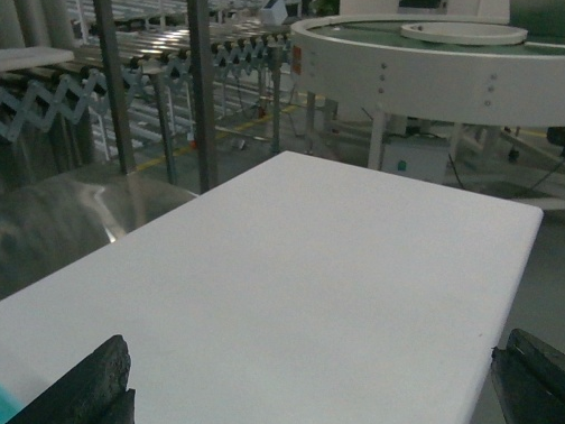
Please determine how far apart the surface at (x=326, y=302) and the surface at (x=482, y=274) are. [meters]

0.211 meters.

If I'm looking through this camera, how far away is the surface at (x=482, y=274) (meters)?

0.572 meters.

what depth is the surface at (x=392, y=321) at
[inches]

19.3 inches.

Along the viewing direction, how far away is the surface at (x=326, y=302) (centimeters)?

51.9 centimeters.

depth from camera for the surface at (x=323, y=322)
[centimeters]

48.7 centimeters.

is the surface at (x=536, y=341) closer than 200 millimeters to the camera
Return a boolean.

True

